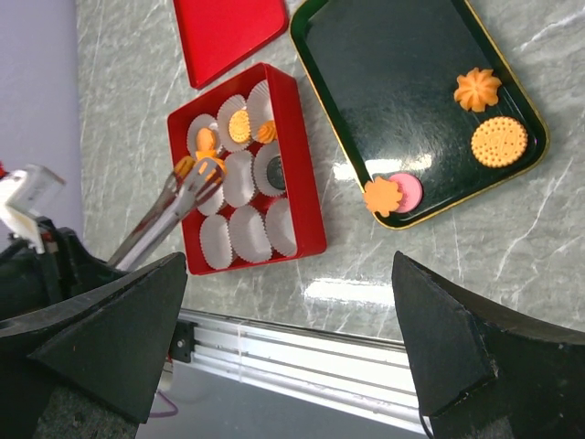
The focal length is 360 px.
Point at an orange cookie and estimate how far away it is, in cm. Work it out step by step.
Location: (500, 139)
Endpoints: (481, 124), (517, 159)
Span in pixels = √((517 − 481)² + (159 − 124)²) = 50 px
True span ≈ 4.8 cm
Distance = focal length × true span ÷ span in pixels = 360 × 4.8 ÷ 50 = 34.6 cm
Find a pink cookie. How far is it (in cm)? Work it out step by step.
Location: (409, 185)
Endpoints: (403, 173), (411, 210)
Span in pixels = √((411 − 403)² + (210 − 173)²) = 38 px
True span ≈ 4.2 cm
Distance = focal length × true span ÷ span in pixels = 360 × 4.2 ÷ 38 = 39.8 cm
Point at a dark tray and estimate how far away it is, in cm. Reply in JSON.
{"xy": [385, 61], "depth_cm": 41.8}
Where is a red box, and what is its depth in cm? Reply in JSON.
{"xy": [295, 155], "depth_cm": 44.7}
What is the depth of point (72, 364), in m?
0.08
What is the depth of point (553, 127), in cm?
33.3
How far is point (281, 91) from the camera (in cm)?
44.8
